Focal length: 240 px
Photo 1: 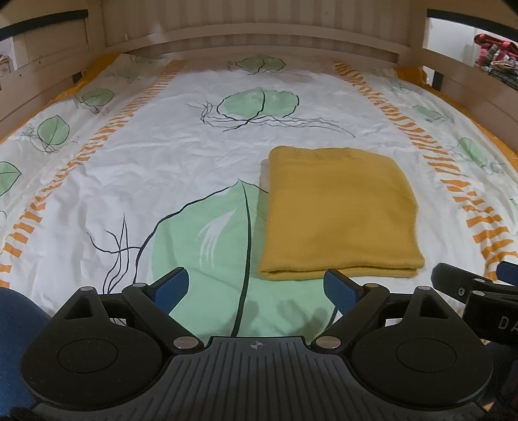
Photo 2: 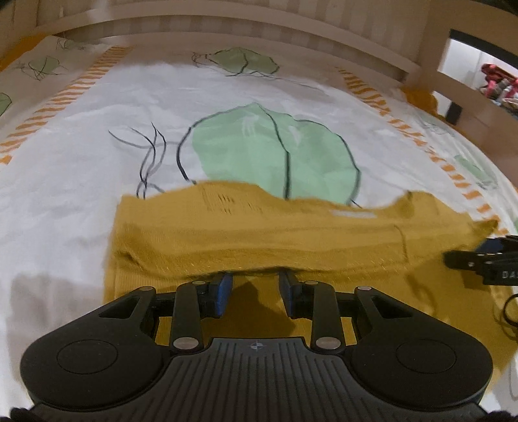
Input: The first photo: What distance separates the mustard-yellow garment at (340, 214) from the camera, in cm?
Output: 27.4 centimetres
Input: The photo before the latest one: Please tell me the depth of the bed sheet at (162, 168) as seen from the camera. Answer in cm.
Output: 40.1 centimetres
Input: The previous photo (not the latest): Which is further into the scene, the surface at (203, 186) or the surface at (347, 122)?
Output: the surface at (347, 122)
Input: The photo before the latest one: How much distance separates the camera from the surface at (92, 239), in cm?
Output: 28.1 centimetres
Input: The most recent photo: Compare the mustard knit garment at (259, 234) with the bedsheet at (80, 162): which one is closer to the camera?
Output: the mustard knit garment
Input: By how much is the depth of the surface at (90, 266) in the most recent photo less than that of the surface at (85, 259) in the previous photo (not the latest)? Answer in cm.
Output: 11.3 centimetres
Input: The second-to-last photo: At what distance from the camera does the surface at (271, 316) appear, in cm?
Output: 21.7 centimetres
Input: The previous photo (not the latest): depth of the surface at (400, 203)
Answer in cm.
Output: 28.0 centimetres
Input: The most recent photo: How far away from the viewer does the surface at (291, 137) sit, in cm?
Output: 32.9 centimetres
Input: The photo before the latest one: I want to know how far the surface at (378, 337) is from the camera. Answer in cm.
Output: 5.8 centimetres
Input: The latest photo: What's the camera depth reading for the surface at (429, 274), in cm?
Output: 17.5 centimetres
